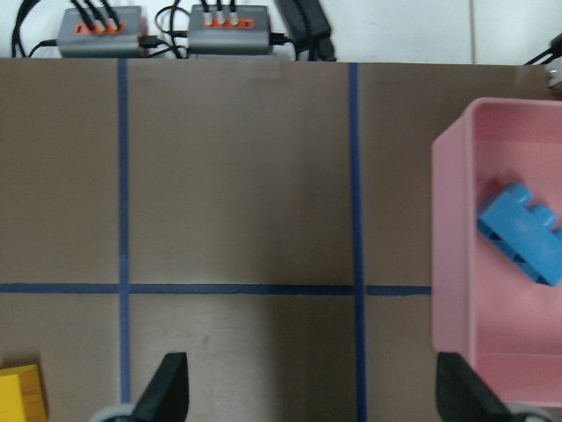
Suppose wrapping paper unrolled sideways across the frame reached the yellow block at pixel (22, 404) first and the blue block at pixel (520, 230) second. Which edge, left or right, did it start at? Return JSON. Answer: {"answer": "left"}
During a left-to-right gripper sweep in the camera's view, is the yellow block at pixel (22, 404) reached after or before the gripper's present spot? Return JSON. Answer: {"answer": "before"}
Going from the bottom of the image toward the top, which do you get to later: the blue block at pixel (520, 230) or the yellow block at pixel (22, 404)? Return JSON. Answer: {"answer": "the blue block"}
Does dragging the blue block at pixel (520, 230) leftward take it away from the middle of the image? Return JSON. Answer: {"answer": "no"}
